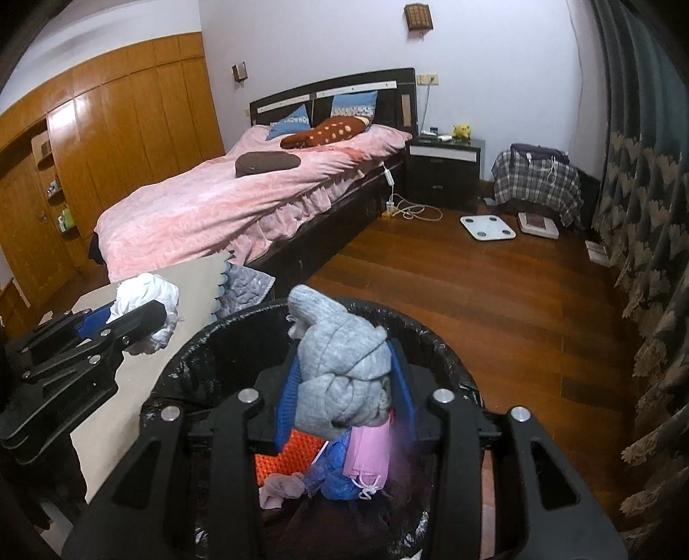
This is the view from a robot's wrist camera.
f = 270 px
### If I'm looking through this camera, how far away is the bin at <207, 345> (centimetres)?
29.7 cm

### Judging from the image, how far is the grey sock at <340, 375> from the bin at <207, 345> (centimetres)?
27.0 cm

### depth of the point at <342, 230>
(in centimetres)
136.5 cm

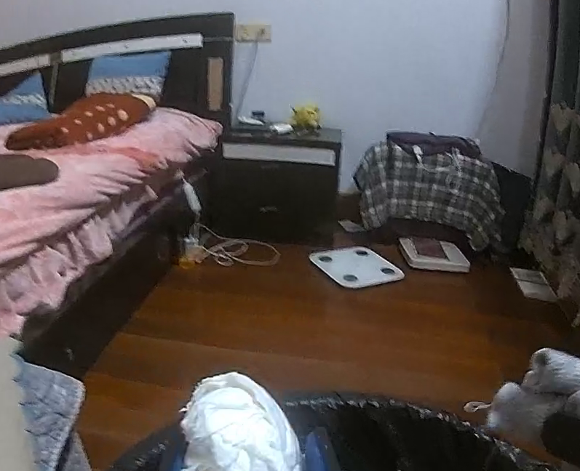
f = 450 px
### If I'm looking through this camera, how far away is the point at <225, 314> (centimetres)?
138.5 cm

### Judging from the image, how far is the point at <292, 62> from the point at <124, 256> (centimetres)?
126.2 cm

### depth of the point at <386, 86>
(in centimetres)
197.8 cm

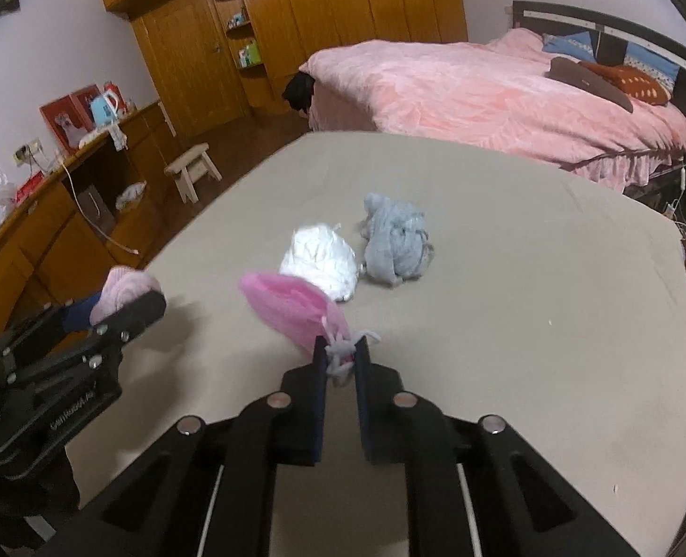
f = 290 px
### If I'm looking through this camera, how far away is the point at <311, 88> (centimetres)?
129.8 cm

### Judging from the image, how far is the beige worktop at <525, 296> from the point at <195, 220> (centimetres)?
36.5 cm

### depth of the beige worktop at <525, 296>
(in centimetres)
16.9 cm

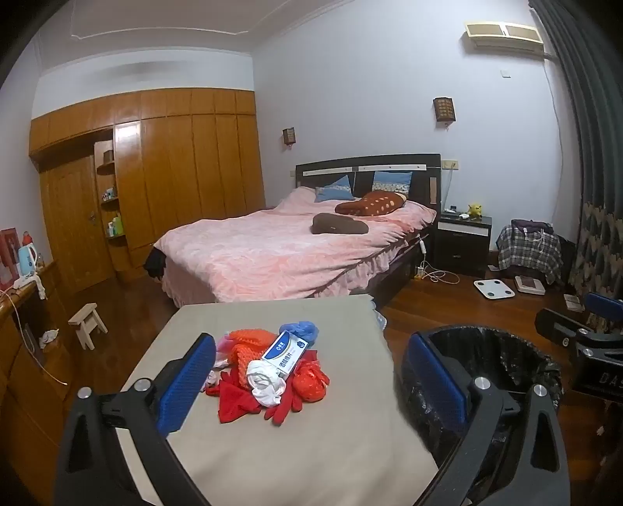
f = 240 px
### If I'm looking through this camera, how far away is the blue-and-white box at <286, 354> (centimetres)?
39.9 cm

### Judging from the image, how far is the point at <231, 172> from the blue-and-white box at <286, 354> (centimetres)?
346.7 cm

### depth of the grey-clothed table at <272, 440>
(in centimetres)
27.9 cm

